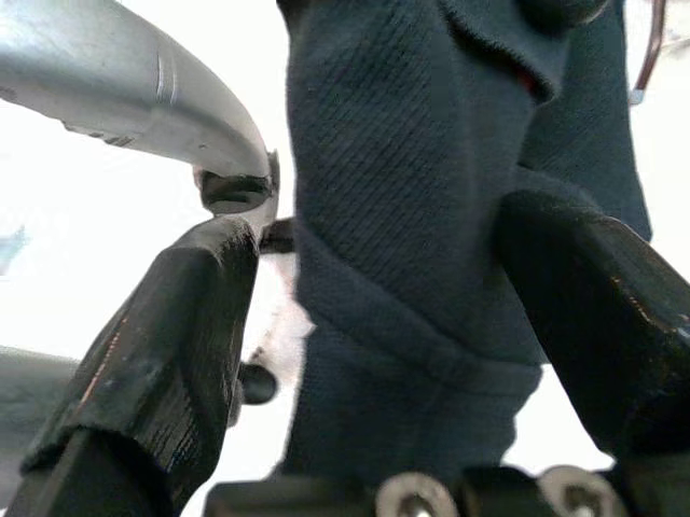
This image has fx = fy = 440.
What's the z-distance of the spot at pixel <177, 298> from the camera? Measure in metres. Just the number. 0.063
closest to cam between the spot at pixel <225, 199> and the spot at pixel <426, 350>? spot at pixel <426, 350>
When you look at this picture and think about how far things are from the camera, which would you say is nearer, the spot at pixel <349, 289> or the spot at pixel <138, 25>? spot at pixel <349, 289>
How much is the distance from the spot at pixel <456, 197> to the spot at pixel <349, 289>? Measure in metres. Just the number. 0.028
